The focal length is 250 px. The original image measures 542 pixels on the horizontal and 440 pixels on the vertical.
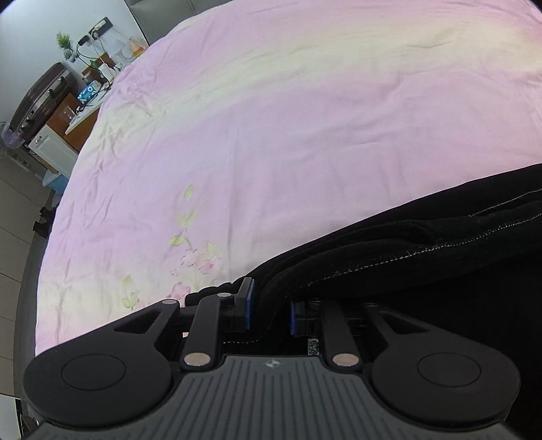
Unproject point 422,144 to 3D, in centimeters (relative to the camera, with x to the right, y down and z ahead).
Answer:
(18.1, -9.7, 25.1)

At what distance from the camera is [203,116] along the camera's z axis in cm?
40.9

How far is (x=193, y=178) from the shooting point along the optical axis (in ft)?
1.119

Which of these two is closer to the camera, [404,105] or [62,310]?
[404,105]

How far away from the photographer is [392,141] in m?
0.266

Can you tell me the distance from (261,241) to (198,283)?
0.284ft

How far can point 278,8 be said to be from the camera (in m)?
0.437

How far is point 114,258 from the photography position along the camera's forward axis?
0.332m

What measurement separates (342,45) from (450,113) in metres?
0.248

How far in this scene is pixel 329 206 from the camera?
0.258 metres

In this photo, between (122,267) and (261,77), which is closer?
(122,267)

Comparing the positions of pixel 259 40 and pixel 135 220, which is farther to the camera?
pixel 259 40

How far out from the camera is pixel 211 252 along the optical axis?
281 mm

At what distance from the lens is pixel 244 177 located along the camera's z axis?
0.309m

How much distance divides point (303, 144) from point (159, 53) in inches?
23.41

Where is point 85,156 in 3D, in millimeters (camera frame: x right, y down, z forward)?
(-479, -176, 502)

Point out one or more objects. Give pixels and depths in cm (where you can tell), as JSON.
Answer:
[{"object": "pink floral bed cover", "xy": [271, 135], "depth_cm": 32.8}, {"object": "dark suitcase", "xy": [40, 98]}]

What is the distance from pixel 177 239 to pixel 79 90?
67.43 inches
